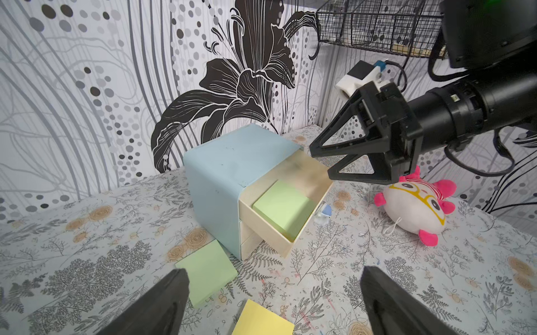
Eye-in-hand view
the soft plush toy at (x=412, y=201) ahead of fingertips along the gripper's pointing direction ... 264 millimeters
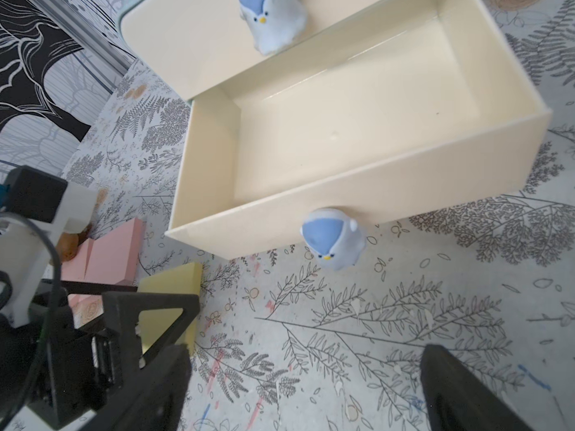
the drawer at (x=392, y=120) ahead of fingertips along the gripper's pointing direction ... 111 millimeters
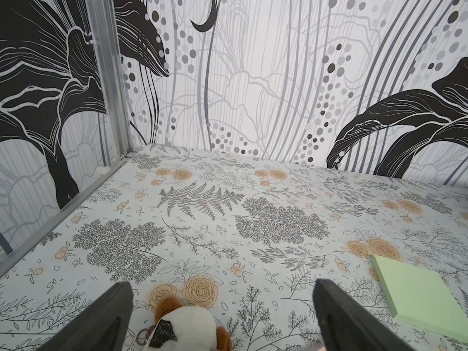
the soft plush toy at (x=186, y=329) ahead of fingertips along the gripper's pointing direction ... 31 millimeters
